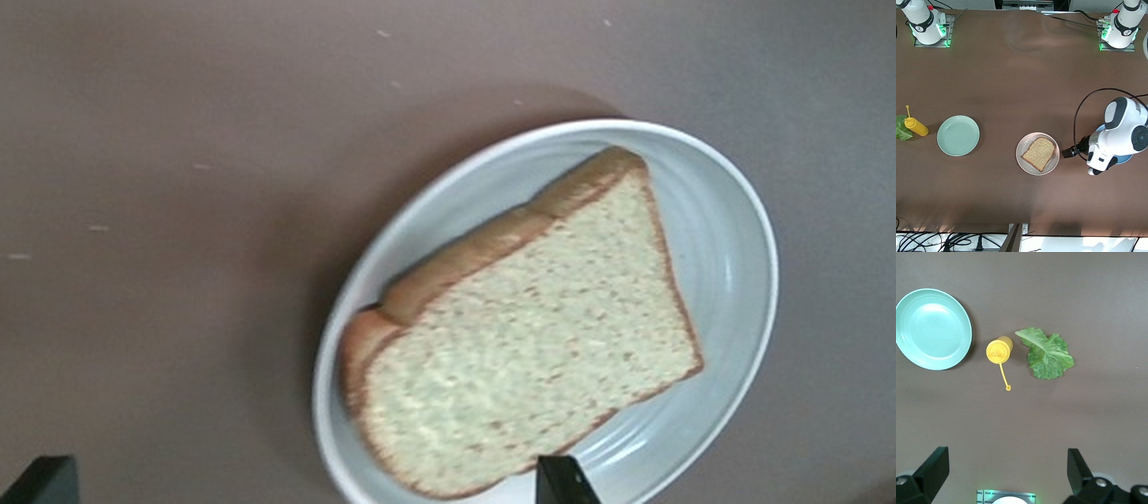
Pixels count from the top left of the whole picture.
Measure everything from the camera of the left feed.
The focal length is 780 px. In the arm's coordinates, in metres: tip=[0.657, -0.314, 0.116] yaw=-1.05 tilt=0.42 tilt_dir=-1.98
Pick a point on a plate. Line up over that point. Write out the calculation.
Plate: at (733, 270)
Going straight down, the gripper lands at: (235, 218)
Offset right in the picture ≈ 0.207 m
Offset up in the picture ≈ -0.052 m
Picture right, in the arm's axes = (cos(yaw), sin(yaw)) = (cos(-1.05), sin(-1.05)) = (0.498, -0.867)
Picture up, in the arm's axes = (-sin(yaw), cos(yaw)) = (0.867, 0.498)
Move = offset right · picture right + offset up · picture up = 0.207 · (0.498, -0.867) + (-0.052) · (0.867, 0.498) = (0.058, -0.205) m
Target = tip + move = (0.657, -0.314) + (0.058, -0.205) = (0.715, -0.519) m
Length of the move = √(0.058² + (-0.205)²) = 0.213 m
Already lined up (within 0.02 m)? 0.213 ≥ 0.02, so no
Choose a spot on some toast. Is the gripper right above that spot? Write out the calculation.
Toast: at (532, 331)
Going straight down, the gripper lands at: (235, 218)
Offset right in the picture ≈ 0.111 m
Offset up in the picture ≈ -0.059 m
Picture right, in the arm's axes = (cos(yaw), sin(yaw)) = (cos(-1.05), sin(-1.05)) = (0.498, -0.867)
Picture up, in the arm's axes = (-sin(yaw), cos(yaw)) = (0.867, 0.498)
Move = offset right · picture right + offset up · picture up = 0.111 · (0.498, -0.867) + (-0.059) · (0.867, 0.498) = (0.004, -0.126) m
Target = tip + move = (0.657, -0.314) + (0.004, -0.126) = (0.661, -0.440) m
Length of the move = √(0.004² + (-0.126)²) = 0.126 m
Lined up (within 0.02 m)? 0.126 ≥ 0.02, so no
